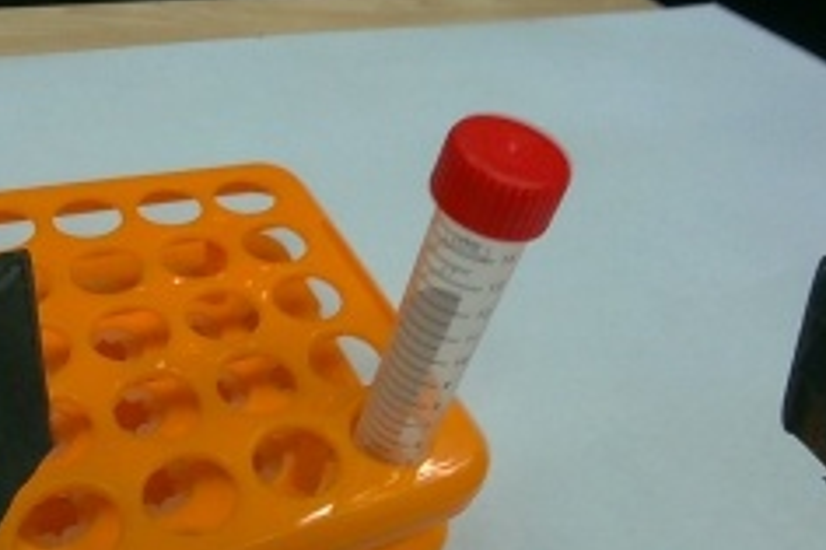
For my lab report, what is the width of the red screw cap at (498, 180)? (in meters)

0.018

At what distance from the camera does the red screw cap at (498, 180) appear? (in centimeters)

11.5

